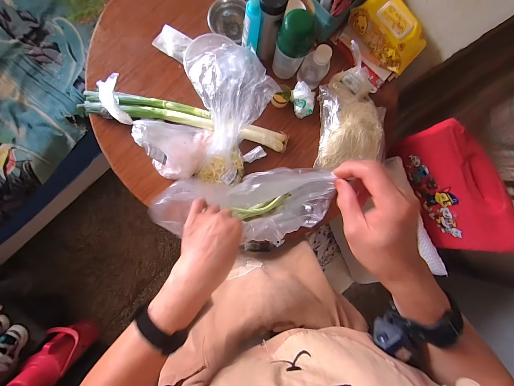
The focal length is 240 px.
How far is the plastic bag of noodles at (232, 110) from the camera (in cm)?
57.9
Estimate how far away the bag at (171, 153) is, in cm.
57.2
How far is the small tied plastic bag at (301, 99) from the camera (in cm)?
65.1
